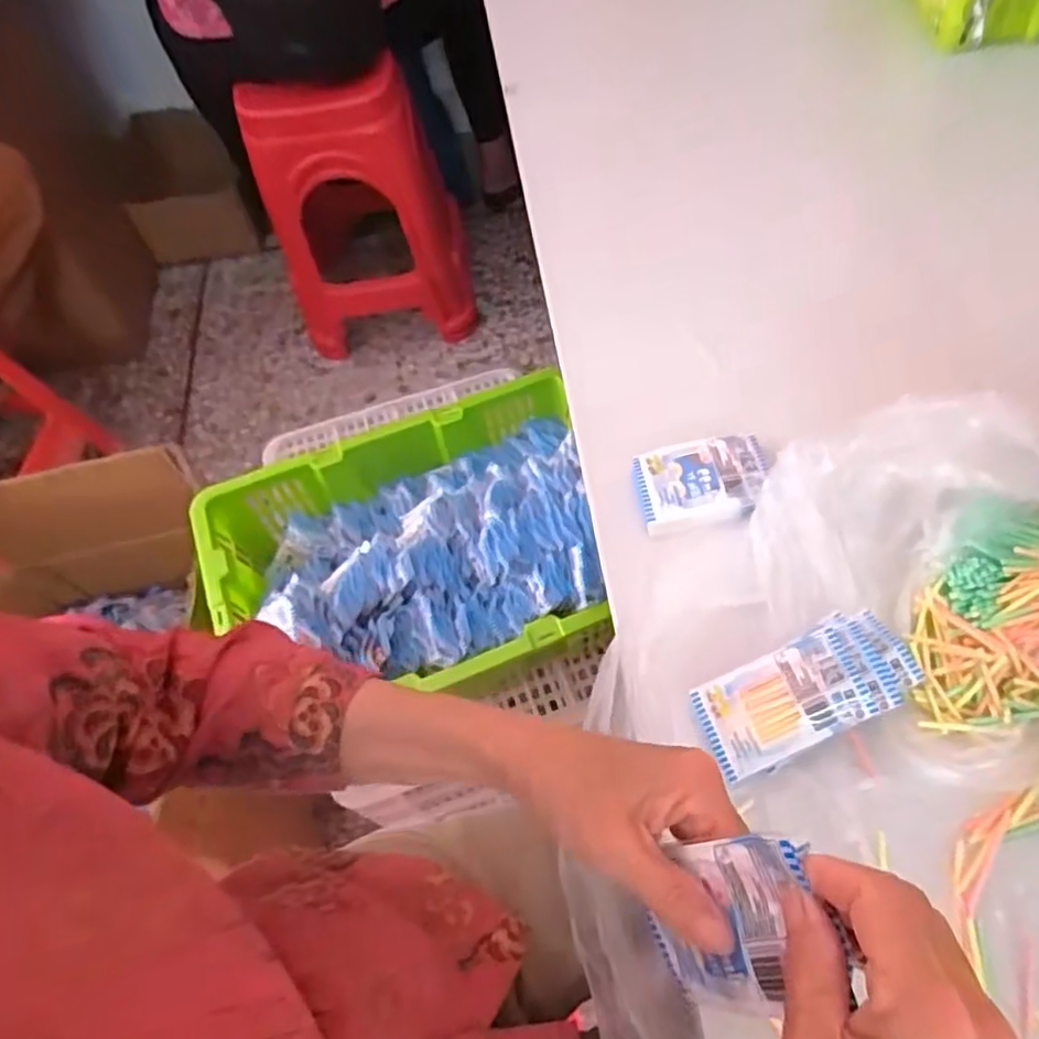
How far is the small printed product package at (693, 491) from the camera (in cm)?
55.7
